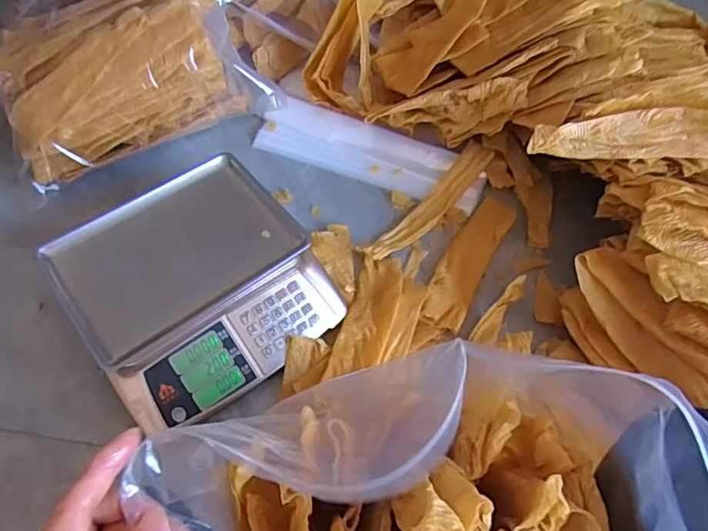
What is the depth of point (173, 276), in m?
0.763
